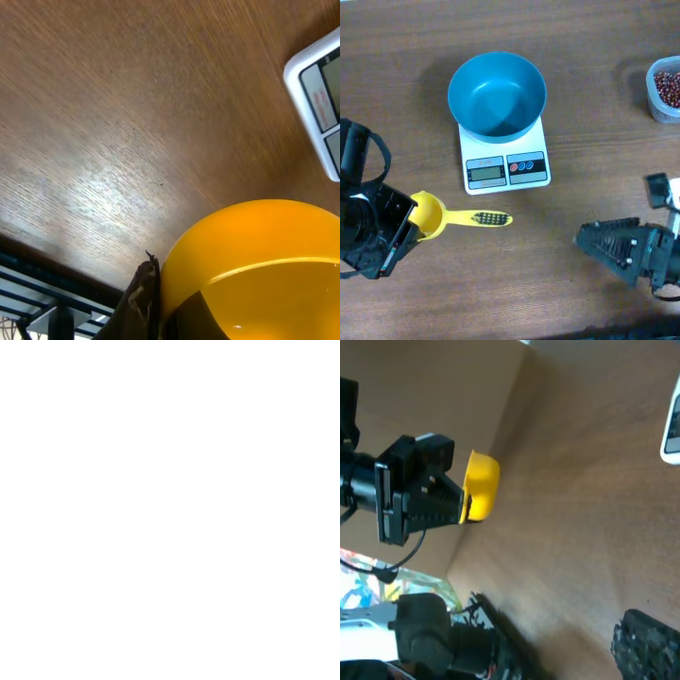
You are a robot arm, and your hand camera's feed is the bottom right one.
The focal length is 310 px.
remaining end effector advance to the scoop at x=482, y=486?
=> Roughly 18.3 centimeters.
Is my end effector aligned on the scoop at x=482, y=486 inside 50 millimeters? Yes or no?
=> Yes
